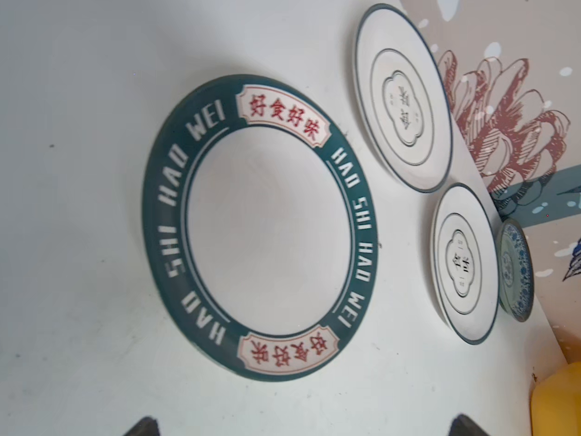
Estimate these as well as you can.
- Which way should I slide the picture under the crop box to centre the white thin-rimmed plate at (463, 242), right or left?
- left
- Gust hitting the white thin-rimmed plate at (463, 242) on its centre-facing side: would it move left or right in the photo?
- right
